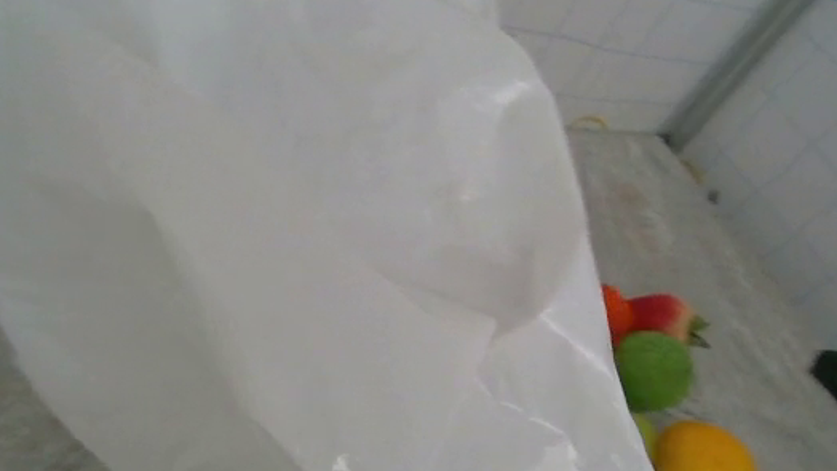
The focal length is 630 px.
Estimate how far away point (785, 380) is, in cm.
66.9
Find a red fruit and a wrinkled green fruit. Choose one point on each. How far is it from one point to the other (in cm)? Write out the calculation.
Red fruit: at (665, 313), depth ≈ 56.9 cm
Wrinkled green fruit: at (654, 361), depth ≈ 46.2 cm
Difference in the image plane ≈ 6.4 cm
Depth difference = 56.9 - 46.2 = 10.7 cm
Total distance = √(difference in the image plane² + depth difference²) = √(6.4² + 10.7²) = 12.5 cm
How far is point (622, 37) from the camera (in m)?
0.76
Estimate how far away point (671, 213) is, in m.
0.79
